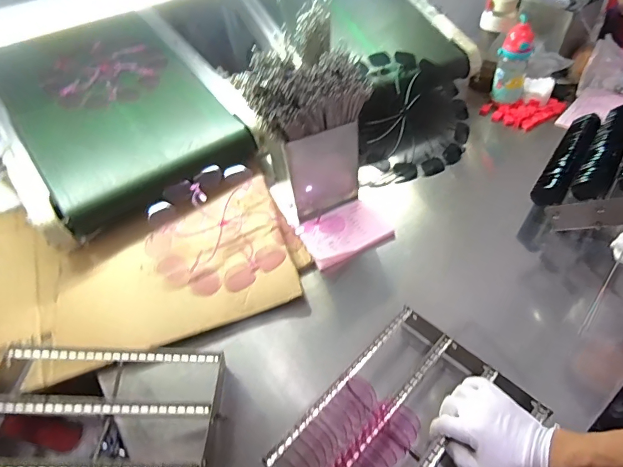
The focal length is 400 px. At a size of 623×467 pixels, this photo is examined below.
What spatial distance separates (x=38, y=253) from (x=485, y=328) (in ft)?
4.414

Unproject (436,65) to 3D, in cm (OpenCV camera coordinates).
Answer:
(32.5, -43.3, 101.4)

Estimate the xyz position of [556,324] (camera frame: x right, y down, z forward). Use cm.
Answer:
(83.7, 31.1, 130.7)

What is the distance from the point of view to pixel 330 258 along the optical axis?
0.774 meters

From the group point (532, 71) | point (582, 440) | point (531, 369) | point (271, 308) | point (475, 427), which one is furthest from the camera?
point (531, 369)

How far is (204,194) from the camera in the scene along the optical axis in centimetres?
85.9

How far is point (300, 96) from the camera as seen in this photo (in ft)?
2.053

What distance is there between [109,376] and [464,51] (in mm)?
1077

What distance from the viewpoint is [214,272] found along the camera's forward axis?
77.5cm

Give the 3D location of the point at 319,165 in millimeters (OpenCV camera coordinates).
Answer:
(21, -150, 889)

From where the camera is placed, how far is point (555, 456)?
0.425 m

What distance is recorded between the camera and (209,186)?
0.878m

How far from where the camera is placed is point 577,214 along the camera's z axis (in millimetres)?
707

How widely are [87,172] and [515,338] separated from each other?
1.383m

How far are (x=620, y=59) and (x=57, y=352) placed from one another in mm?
1418

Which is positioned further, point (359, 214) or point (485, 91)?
point (485, 91)

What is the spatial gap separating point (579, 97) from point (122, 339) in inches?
46.64

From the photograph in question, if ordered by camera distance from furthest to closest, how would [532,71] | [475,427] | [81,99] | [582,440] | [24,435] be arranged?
[532,71] → [81,99] → [24,435] → [475,427] → [582,440]

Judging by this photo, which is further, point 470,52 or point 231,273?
point 470,52

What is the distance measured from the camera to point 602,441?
401 millimetres

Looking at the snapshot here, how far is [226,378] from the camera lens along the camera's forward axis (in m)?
0.675

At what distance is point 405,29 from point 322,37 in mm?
475

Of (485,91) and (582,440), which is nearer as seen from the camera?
(582,440)
